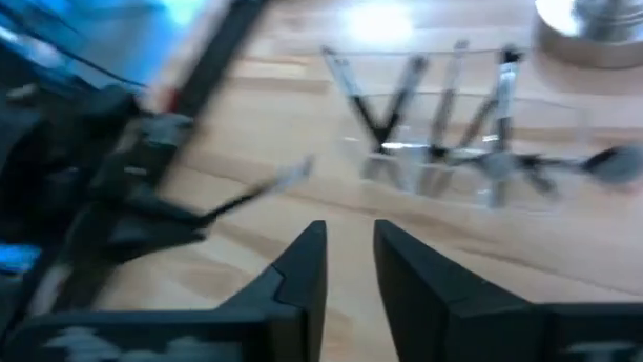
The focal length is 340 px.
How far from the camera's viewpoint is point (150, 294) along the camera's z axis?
0.42 metres

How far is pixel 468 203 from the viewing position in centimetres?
31.6

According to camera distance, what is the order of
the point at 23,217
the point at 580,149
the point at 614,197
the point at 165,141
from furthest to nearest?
the point at 165,141, the point at 580,149, the point at 614,197, the point at 23,217

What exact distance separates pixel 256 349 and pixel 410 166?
33.7 cm

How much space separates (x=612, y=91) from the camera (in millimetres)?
310

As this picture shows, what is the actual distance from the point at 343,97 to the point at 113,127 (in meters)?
0.27

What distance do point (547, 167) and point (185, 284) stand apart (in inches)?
15.80

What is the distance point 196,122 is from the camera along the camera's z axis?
52.5cm

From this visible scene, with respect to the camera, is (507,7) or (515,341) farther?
(507,7)

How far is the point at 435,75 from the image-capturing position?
394 mm

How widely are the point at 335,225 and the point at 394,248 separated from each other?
0.28 metres

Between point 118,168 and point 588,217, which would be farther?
point 588,217

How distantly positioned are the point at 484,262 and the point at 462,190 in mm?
69

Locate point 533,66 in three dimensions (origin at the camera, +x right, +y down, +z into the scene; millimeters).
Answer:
(221, -119, 351)

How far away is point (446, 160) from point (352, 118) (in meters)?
0.13

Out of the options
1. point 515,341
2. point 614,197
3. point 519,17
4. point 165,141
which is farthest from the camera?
point 165,141

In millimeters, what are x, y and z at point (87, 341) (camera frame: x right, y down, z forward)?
(-24, 16, 35)

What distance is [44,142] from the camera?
0.21m

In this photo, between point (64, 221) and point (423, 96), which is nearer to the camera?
point (64, 221)

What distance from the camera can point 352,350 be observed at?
0.30 meters

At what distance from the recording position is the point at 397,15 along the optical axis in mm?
459

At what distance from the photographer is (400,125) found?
1.255ft

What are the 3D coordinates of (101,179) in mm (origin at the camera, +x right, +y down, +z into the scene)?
(-137, -1, 211)
